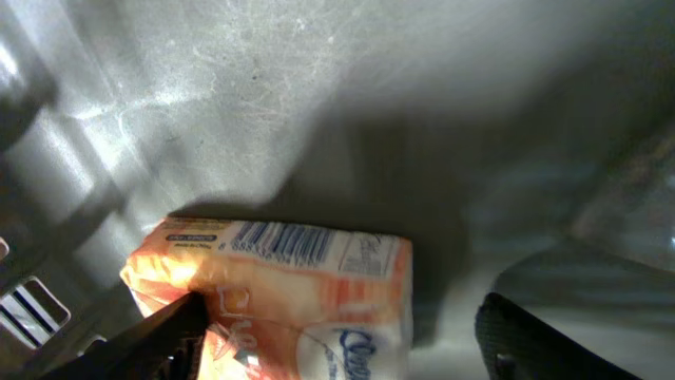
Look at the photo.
Q: How should the jaws travel relative to themselves to get to the barcode near <291, 244>? Roughly is fine.
A: left by 1 cm, then up by 2 cm, then forward by 0 cm
Q: Distance of the orange-and-white packet near <303, 285> from the gripper fingertips? Roughly is fine.
A: 2 cm
